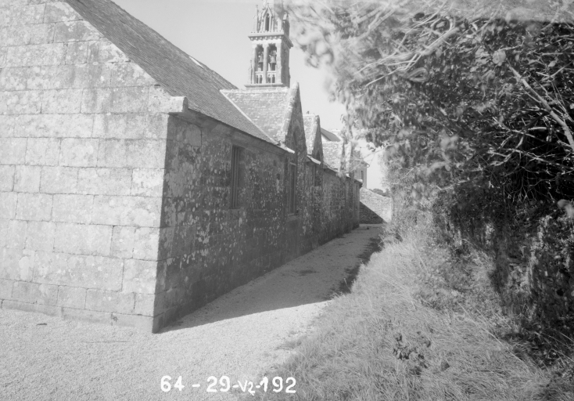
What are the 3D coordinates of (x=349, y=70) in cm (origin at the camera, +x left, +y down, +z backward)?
(-45, -95, -286)

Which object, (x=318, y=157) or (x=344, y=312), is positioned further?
(x=318, y=157)

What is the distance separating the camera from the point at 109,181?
5.86 m

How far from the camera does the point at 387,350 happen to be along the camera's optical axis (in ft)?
14.2

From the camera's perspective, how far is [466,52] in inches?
118

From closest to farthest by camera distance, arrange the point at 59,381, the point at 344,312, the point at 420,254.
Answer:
the point at 59,381 → the point at 344,312 → the point at 420,254

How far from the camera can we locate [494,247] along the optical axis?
5180 millimetres

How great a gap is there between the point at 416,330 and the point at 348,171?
2.65 meters

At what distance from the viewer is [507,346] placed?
4.18 m

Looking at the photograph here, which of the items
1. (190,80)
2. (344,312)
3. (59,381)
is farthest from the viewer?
(190,80)

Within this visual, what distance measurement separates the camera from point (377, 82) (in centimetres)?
310

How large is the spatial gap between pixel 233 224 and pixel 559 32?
6317mm

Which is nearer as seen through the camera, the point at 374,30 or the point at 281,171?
the point at 374,30

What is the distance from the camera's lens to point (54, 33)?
6.31 metres

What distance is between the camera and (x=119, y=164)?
230 inches

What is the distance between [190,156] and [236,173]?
2.16 m

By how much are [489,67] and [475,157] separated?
34.3 inches

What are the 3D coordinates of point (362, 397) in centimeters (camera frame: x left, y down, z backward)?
(-67, 176, -350)

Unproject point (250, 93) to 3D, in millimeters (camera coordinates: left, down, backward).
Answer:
(1204, -3533, -12977)

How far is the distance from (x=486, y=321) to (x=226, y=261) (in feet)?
15.8

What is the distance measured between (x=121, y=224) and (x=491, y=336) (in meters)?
5.10

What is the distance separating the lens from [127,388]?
12.9ft

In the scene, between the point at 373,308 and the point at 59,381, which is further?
the point at 373,308
